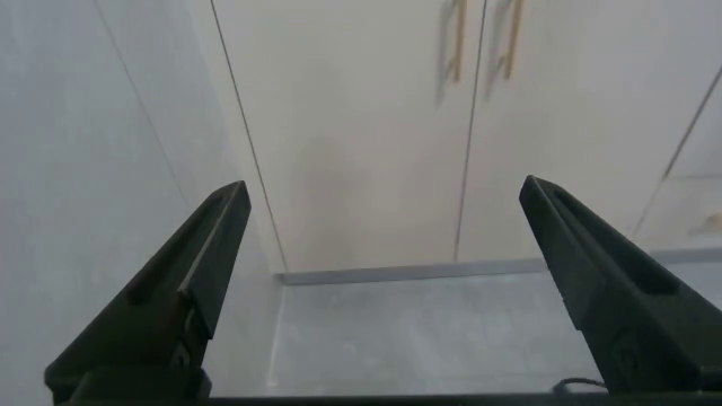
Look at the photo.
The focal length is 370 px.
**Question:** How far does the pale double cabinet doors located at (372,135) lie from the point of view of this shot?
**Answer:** roughly 65.9 centimeters

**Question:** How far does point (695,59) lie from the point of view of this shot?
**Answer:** roughly 58.9 centimeters

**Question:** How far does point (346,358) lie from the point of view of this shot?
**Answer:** roughly 80.9 centimeters

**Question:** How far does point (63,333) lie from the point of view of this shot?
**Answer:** roughly 31.3 centimeters

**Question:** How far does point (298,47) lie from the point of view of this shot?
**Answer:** roughly 56.5 centimeters

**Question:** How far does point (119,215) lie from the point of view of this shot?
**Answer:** roughly 38.6 centimeters

